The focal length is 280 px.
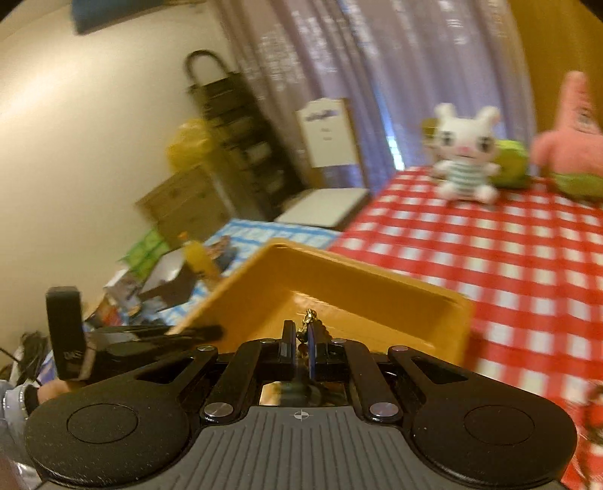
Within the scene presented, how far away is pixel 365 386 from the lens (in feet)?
0.216

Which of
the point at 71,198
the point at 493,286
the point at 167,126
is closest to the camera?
the point at 493,286

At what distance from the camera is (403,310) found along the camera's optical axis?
0.296 meters

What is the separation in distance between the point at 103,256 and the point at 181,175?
2.473 ft

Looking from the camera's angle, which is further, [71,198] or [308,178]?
[308,178]

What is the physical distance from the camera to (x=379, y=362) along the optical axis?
0.269 feet

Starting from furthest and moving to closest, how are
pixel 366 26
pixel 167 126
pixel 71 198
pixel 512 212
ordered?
1. pixel 167 126
2. pixel 71 198
3. pixel 366 26
4. pixel 512 212

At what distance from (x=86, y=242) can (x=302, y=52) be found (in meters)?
1.804

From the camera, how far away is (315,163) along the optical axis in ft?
5.352

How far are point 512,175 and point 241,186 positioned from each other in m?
1.817

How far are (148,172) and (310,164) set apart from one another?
1073 mm

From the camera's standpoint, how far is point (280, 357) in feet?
0.300

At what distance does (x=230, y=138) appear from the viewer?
1.892 metres

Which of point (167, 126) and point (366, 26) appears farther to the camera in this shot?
point (167, 126)

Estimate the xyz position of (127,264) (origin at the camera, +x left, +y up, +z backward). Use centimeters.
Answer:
(85.3, -2.0, -120.6)

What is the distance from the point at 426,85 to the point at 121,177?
1.863 meters

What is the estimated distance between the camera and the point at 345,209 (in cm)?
136.9

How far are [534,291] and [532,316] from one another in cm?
4.3

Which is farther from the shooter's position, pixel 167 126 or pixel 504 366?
pixel 167 126

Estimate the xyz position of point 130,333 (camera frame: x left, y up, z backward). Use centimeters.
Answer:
(18.5, -7.9, -26.0)

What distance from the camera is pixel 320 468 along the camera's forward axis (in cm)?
4.0

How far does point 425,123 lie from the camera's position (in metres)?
0.507

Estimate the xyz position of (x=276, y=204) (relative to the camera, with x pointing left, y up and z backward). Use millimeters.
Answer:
(193, 444, -2189)
